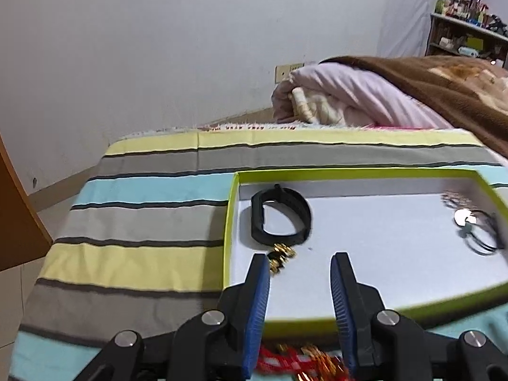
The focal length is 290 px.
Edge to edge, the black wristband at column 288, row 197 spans 5.3 cm.
